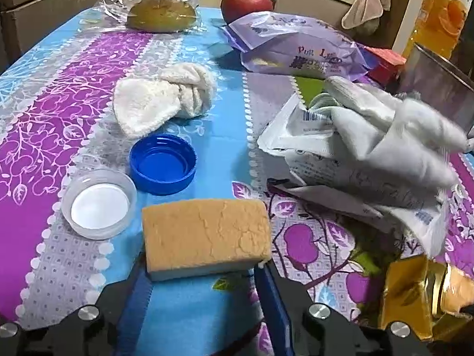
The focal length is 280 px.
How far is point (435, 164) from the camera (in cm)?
10.9
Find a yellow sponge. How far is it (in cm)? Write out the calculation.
Position in the image: (203, 232)
Edges: (143, 243), (270, 228)
Size in the image = sqrt((270 - 143)**2 + (243 - 228)**2) = 128 px
Actual size ~ 5.1 cm
Distance from the camera = focal length * actual size / size in the image = 280 * 5.1 / 128 = 11.2 cm
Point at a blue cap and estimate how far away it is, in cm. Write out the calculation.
Position in the image: (161, 164)
Edges: (128, 159), (196, 170)
Size in the image = sqrt((196 - 128)**2 + (170 - 159)**2) = 69 px
Actual size ~ 4.1 cm
Distance from the camera = focal length * actual size / size in the image = 280 * 4.1 / 69 = 16.6 cm
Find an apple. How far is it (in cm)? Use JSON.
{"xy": [245, 1], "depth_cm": 33.5}
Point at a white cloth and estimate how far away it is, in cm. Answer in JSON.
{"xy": [163, 96], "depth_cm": 17.2}
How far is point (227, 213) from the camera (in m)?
0.11
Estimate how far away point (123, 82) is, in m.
0.15
